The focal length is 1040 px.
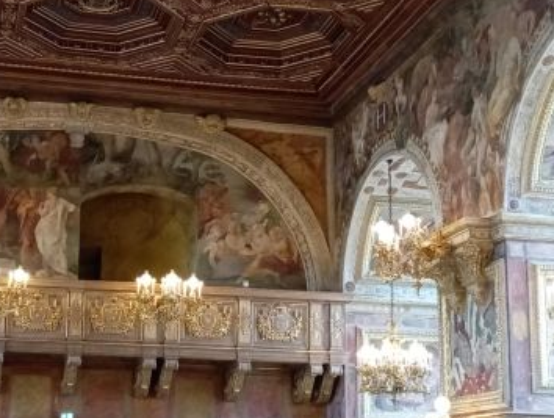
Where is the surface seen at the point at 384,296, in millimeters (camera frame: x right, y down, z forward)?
(1927, 1609, 19273)

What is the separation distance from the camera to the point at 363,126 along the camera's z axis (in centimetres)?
1865

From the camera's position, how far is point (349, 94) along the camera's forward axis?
1917cm

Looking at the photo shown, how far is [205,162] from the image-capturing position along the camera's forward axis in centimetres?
1968

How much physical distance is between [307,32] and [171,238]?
5.92 metres

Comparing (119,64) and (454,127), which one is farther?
(119,64)

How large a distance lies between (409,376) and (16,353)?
6.55m

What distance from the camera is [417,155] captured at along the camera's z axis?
16233 mm

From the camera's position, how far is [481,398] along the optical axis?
45.0 feet

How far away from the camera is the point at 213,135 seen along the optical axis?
19561 millimetres

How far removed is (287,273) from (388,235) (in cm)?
506

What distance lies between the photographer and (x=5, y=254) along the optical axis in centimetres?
1824

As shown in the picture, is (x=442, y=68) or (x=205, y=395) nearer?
(x=442, y=68)

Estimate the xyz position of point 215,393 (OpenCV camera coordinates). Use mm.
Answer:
(-1127, 3387, 18931)

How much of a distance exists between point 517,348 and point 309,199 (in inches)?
285

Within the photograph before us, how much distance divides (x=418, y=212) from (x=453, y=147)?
14.8ft

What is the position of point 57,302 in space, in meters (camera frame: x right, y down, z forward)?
(-3.77, 1.61, 17.56)

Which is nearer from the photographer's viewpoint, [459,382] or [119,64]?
[459,382]

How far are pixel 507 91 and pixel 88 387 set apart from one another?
9060mm

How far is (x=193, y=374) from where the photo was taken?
18829mm

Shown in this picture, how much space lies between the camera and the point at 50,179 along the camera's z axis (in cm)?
1891
